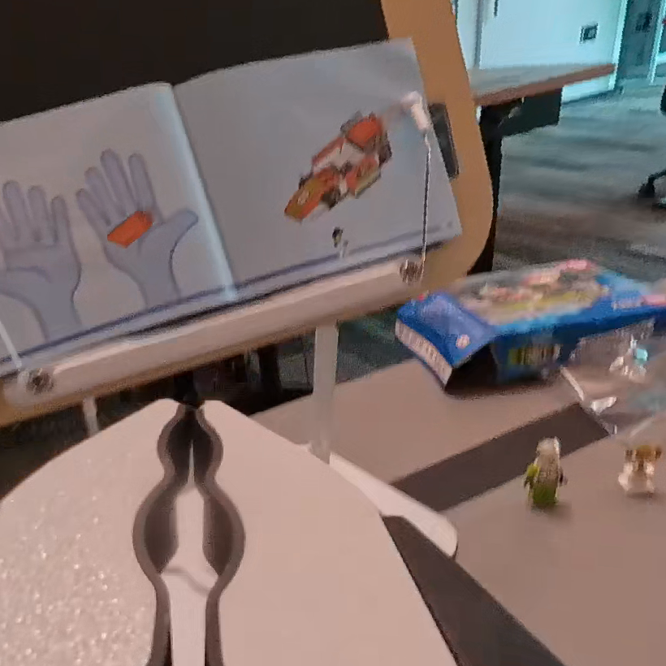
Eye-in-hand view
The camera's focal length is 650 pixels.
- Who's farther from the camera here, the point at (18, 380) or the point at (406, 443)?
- The point at (406, 443) is the farther one.
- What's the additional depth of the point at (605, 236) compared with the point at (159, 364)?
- 2972 mm behind.
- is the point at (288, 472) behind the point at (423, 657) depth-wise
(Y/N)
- Y.
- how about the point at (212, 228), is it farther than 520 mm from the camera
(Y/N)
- N.
